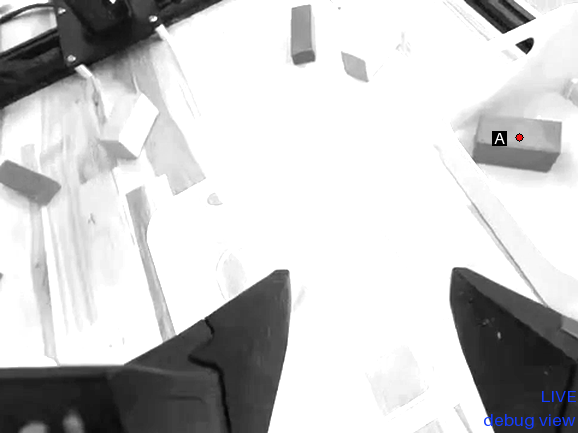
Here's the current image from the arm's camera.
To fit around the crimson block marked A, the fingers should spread 4.0 cm.
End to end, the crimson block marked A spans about 6.2 cm.
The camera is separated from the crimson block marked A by 29.5 cm.
